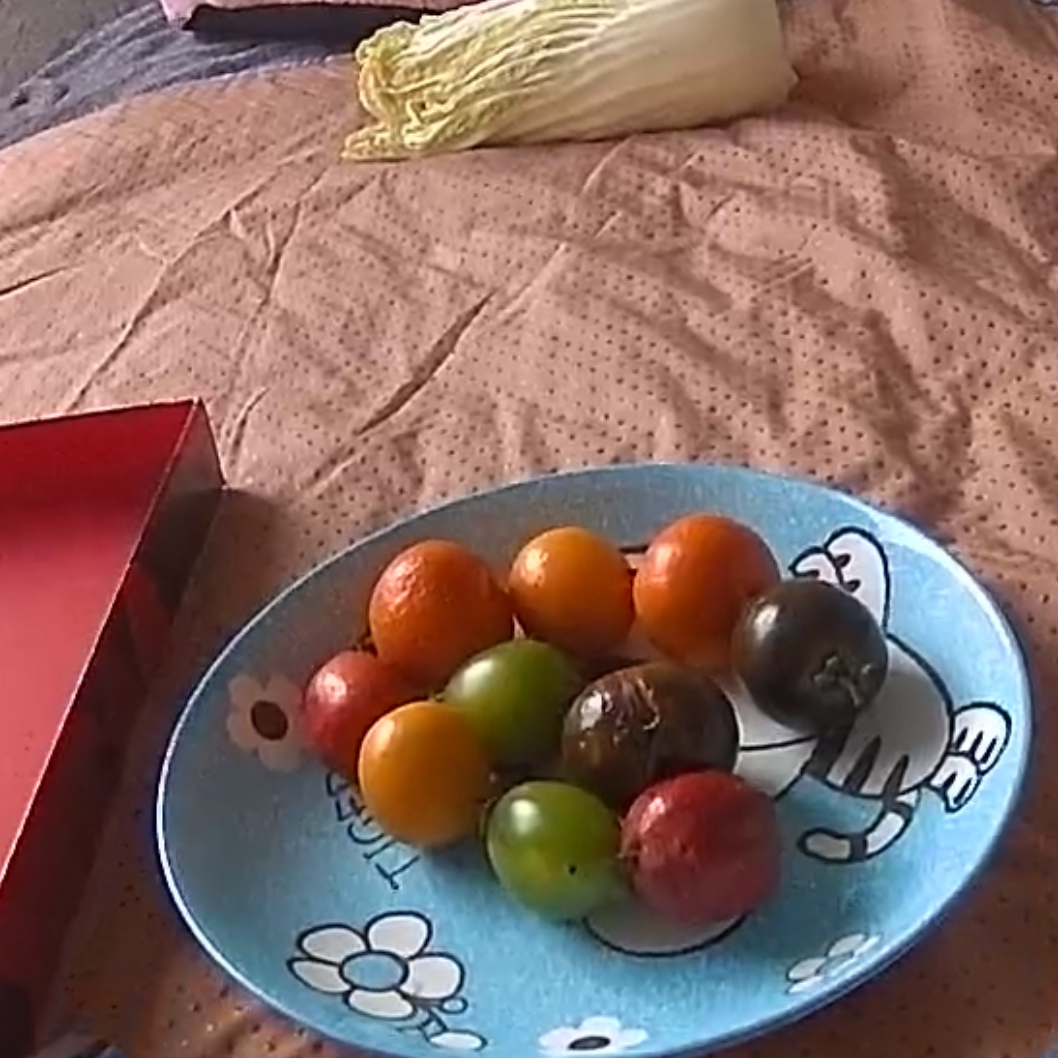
If you could just squeeze the blue cartoon plate @ column 370, row 940 through an opening, would the green tomato @ column 552, row 844 make it through that same opening?
Yes.
Would a sticker reading 'bigger of the pair' be misplaced if it went on the blue cartoon plate @ column 370, row 940 rather than the green tomato @ column 552, row 844?
No.
